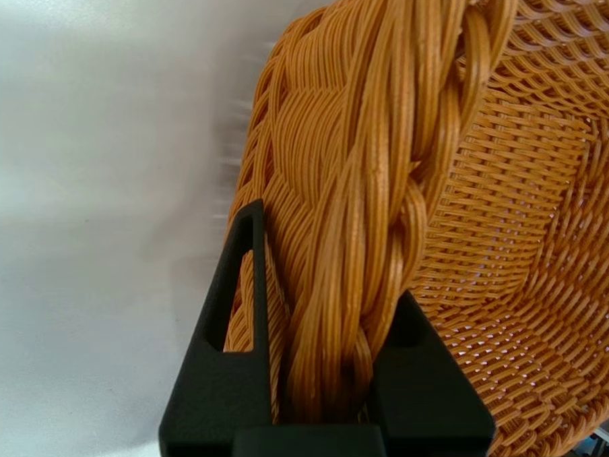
checking depth order, the point at column 45, row 340 or the point at column 109, row 430 nearer the camera? Return JSON.
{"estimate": "point at column 45, row 340"}

Distance from the point at column 181, row 160 to the point at column 109, row 430 in cm? Return JSON.
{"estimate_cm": 11.8}

What's the z-distance of the point at column 169, row 161 from the camera in cm? Return JSON.
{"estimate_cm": 14.5}

Based on this photo, what's the distance between the point at column 45, row 340 and the point at column 25, row 350 in cm? Return JSON.
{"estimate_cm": 0.7}

Estimate the camera's range to the point at column 152, row 292. In cm, please. Return JSON.
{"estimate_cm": 16.1}

camera to the point at column 25, row 350 distance pls
In cm, please. Return JSON.
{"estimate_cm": 13.9}

Would the point at column 181, row 160 be more than 30 cm from the camera in this shot? Return JSON.
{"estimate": false}

How distant is the point at column 109, row 314 from the point at column 169, row 161 in cm? Return JSON.
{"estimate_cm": 6.1}

